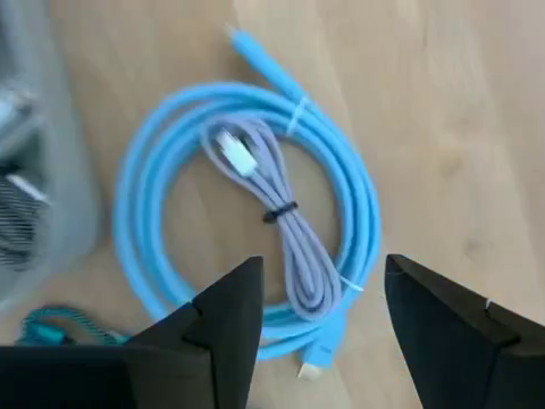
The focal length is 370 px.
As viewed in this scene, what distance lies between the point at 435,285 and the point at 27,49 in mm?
191

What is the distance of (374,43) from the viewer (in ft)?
0.72

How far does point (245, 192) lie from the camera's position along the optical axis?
8.16 inches

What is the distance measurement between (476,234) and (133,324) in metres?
0.21

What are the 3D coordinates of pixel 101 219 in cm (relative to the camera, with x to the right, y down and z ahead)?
(-9.0, 0.8, 19.7)

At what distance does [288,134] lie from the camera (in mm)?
201

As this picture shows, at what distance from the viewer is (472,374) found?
6.2 centimetres

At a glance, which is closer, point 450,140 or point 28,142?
point 28,142

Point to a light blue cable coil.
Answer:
[253, 216]

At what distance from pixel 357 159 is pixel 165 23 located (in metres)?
0.13

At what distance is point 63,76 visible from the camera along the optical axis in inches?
7.83

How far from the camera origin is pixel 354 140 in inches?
8.50

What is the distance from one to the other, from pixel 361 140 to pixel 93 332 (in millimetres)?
181

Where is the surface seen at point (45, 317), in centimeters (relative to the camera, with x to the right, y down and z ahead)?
(-11.7, 5.9, 19.4)

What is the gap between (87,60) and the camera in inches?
7.95

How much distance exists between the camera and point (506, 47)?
23.0cm

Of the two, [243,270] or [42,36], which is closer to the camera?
[243,270]

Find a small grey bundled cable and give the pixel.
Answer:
(286,228)
